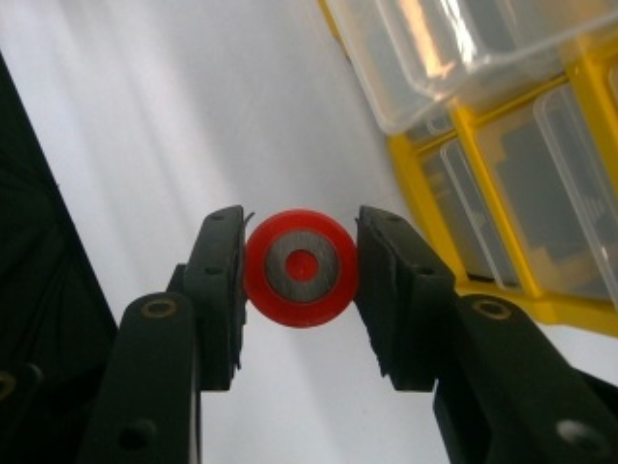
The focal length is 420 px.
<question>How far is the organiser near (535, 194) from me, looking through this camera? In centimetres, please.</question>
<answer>25.7 cm.</answer>
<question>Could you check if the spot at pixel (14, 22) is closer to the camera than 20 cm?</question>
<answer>Nope</answer>
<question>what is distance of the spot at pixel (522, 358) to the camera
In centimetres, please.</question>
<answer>Maybe 6.2 cm.</answer>
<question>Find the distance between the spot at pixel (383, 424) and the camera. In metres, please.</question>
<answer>Close to 0.394 m.</answer>
